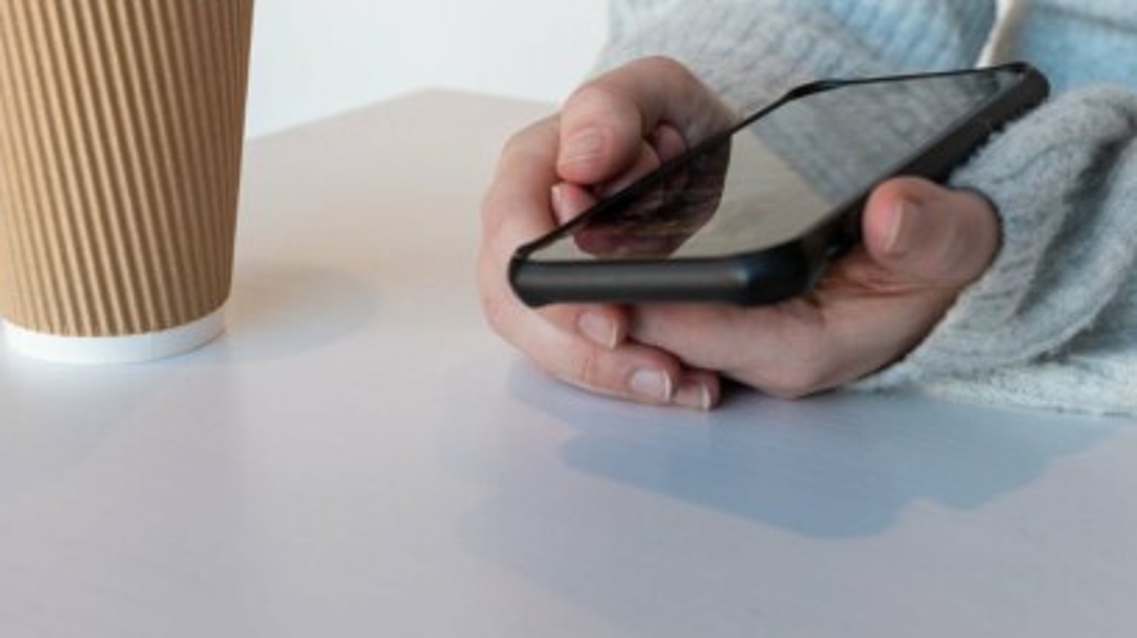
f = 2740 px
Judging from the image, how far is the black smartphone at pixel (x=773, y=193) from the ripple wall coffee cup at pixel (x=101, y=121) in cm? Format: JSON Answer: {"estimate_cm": 16.7}
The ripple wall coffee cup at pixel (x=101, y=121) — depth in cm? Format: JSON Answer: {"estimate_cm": 66.6}
